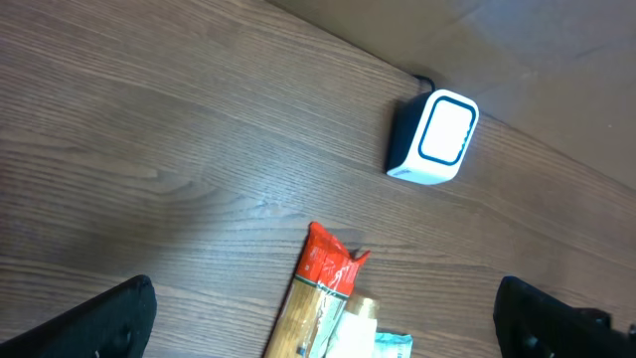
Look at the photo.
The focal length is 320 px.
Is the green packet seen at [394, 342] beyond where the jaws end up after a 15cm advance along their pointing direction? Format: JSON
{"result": true}
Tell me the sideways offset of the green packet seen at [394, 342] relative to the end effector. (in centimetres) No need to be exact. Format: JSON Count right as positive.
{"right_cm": 11}
